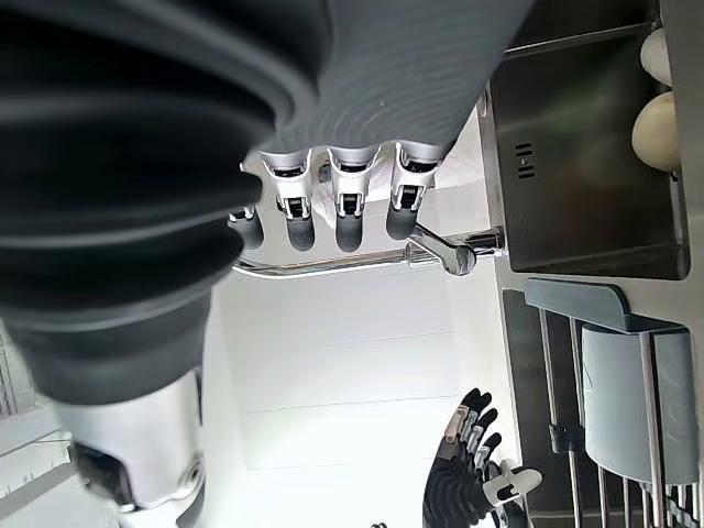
The range from the camera to the spot at pixel (589, 189) is 0.429 m.
The range from the camera to the spot at pixel (602, 32) is 0.407 m.
The range from the camera to the spot at pixel (51, 213) is 0.044 m.
